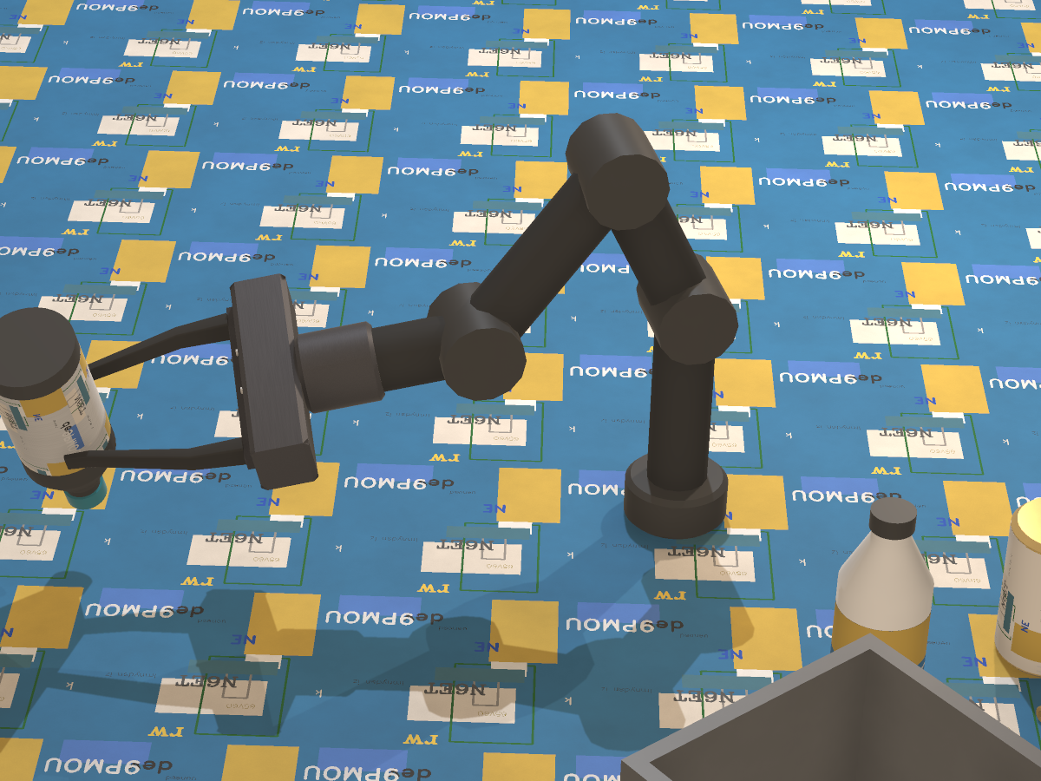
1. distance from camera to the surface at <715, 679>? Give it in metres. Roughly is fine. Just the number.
1.9
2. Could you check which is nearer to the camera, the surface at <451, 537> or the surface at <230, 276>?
surface at <451, 537>
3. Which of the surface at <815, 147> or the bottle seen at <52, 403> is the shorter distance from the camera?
bottle seen at <52, 403>
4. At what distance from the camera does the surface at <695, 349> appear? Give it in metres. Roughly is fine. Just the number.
2.0
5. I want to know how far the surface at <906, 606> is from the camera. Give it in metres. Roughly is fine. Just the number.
1.8
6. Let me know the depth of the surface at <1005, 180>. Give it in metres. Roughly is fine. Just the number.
2.6
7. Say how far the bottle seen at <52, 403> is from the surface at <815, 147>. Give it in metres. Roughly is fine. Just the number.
1.0
